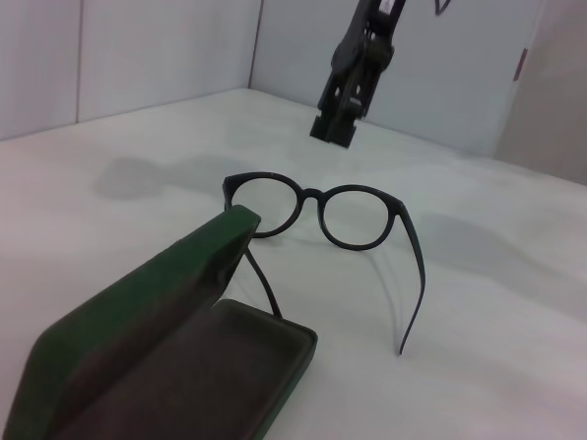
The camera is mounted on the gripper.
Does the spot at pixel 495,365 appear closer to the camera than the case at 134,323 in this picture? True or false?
false
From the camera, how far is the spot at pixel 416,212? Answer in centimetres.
~61.1 cm
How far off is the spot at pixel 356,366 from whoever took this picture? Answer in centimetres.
~35.4 cm
